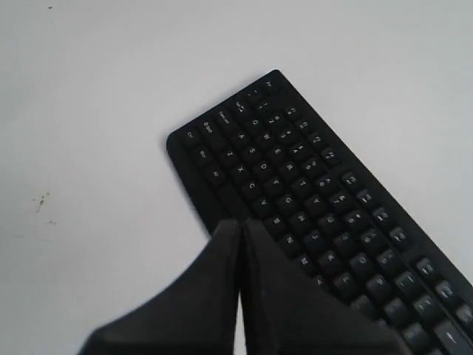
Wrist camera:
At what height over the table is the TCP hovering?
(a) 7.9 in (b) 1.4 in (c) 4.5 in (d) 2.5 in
a
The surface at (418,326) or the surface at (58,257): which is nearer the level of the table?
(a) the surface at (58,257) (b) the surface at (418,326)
a
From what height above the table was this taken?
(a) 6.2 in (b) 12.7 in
b
